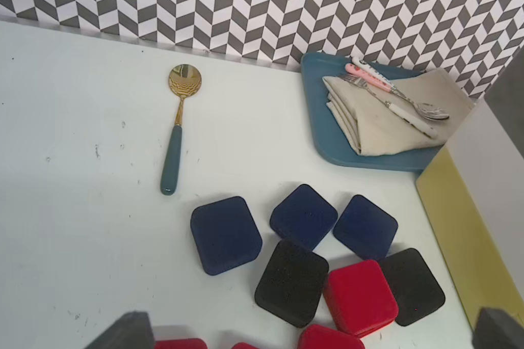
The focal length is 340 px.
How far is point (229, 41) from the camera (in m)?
0.514
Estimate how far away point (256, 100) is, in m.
0.491
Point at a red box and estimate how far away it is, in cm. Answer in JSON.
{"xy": [360, 299], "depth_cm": 31.9}
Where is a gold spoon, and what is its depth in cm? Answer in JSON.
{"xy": [183, 79], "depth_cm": 46.5}
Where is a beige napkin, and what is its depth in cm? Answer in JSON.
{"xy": [377, 132], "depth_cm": 46.0}
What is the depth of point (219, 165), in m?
0.396
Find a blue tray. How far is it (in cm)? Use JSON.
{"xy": [319, 63], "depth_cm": 55.0}
